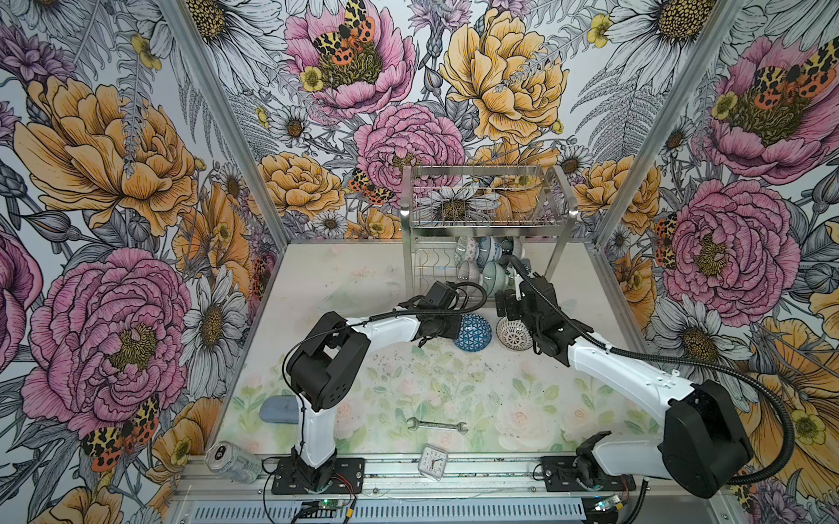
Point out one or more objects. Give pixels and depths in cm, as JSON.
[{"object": "dark grey patterned bowl", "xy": [506, 247], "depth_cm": 114.1}, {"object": "blue floral bowl", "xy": [486, 243], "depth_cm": 113.5}]
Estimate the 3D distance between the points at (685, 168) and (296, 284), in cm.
117.8
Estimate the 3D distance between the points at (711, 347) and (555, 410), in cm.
40.0
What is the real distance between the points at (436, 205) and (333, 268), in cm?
41.8
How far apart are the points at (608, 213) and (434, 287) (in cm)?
78.8
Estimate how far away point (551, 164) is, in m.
1.038
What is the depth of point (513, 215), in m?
1.185
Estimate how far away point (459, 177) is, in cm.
106.7
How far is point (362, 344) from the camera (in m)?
0.507
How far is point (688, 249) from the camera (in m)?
0.869
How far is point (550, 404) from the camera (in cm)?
86.4
